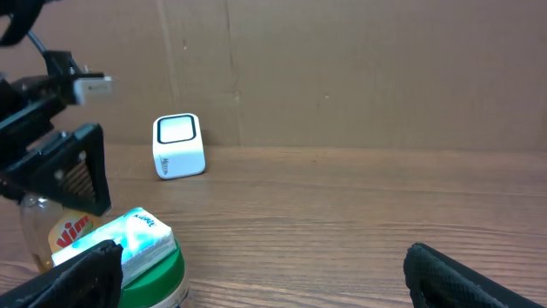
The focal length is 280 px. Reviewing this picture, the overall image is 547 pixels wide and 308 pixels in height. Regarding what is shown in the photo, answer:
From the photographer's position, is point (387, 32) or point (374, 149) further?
point (374, 149)

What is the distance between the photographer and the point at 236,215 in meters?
0.421

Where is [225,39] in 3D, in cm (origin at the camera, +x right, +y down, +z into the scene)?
(-9.7, -23.2, 57.0)

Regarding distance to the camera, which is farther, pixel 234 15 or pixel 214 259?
pixel 234 15

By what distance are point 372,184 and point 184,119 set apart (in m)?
0.383

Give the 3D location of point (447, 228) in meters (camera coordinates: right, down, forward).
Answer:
(0.232, 0.099, 0.377)

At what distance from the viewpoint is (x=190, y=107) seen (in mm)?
646

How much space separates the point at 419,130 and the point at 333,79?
0.686 feet

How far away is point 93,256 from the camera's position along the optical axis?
7.9cm

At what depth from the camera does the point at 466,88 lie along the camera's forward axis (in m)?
0.536

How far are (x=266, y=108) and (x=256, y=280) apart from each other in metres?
0.388

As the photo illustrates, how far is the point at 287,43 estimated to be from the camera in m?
0.555

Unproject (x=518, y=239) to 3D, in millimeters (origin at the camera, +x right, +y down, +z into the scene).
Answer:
(306, 107, 352)

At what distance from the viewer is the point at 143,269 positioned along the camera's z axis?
0.218 m

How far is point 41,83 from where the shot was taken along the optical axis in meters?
0.219

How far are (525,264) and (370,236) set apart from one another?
0.165 meters

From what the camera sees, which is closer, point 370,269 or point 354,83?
point 370,269

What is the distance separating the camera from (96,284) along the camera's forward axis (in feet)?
0.264

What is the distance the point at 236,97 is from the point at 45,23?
462mm

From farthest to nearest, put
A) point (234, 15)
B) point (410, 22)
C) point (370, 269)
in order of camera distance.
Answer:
1. point (234, 15)
2. point (410, 22)
3. point (370, 269)

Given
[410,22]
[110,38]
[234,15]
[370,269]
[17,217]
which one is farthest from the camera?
[110,38]

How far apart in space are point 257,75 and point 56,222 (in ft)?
1.452

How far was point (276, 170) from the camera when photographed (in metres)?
0.544
